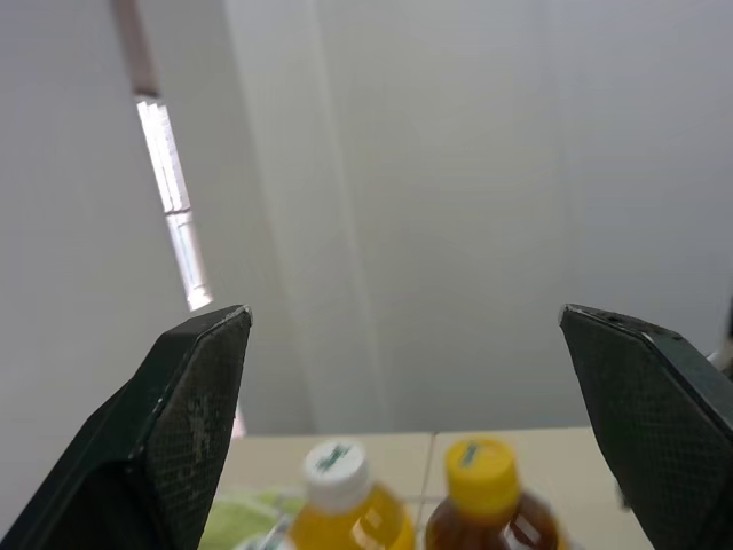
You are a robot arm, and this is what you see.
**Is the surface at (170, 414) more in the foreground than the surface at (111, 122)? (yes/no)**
Yes

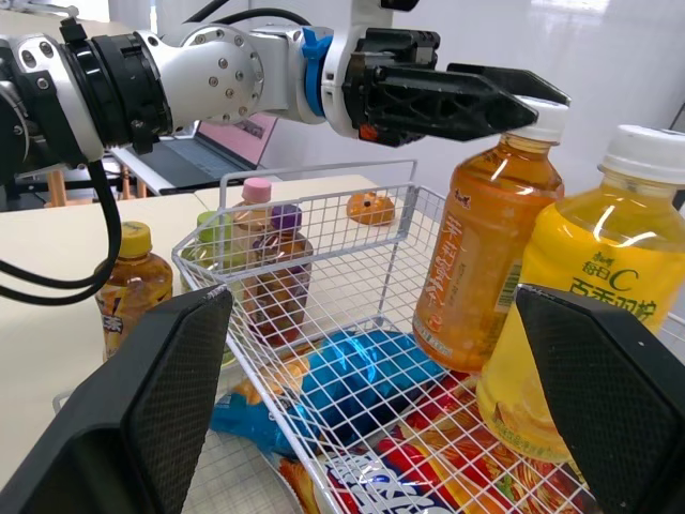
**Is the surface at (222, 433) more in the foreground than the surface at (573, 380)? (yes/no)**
No

